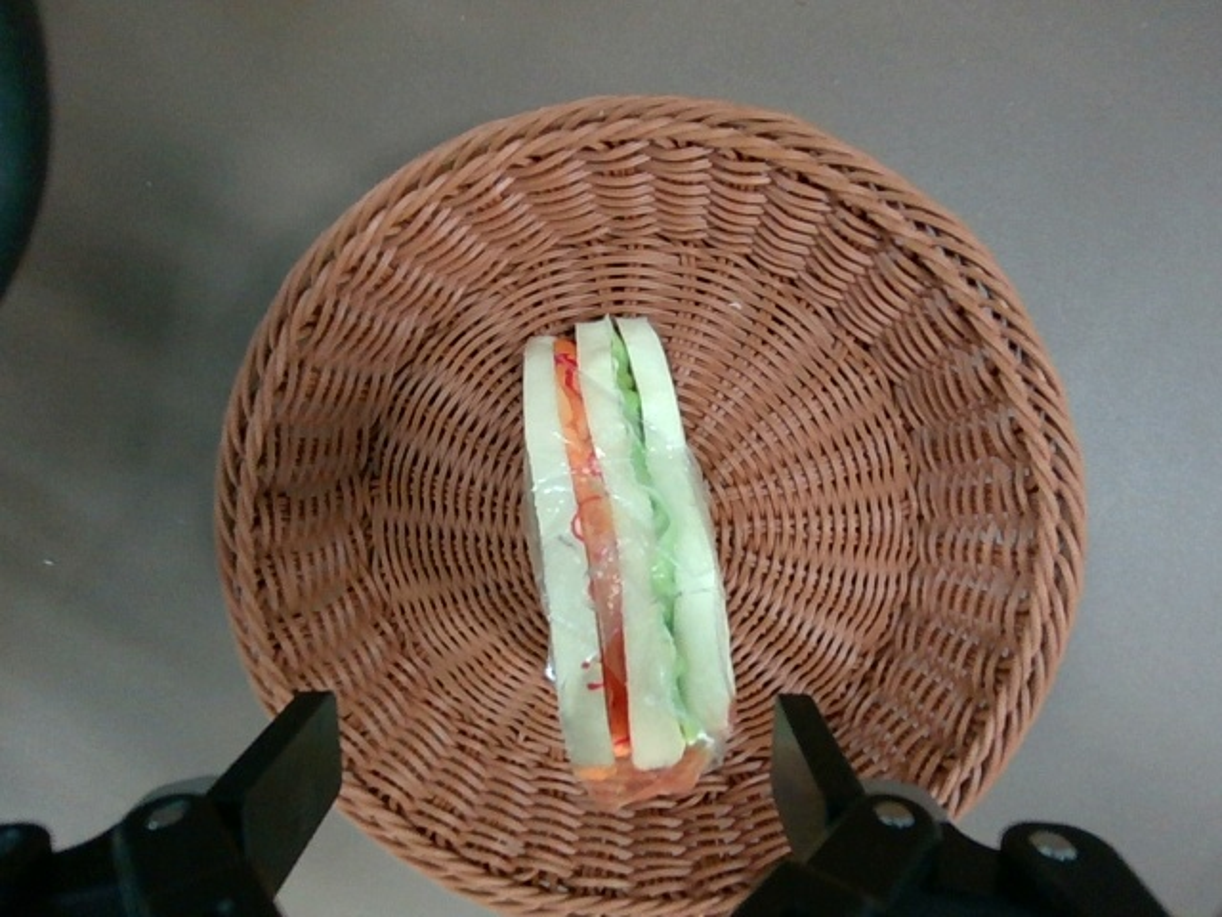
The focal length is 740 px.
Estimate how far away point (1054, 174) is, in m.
0.270
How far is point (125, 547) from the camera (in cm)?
32.0
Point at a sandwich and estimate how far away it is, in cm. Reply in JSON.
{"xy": [625, 554], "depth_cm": 20.5}
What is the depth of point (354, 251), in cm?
23.7
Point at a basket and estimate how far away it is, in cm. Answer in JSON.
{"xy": [879, 497], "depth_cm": 27.8}
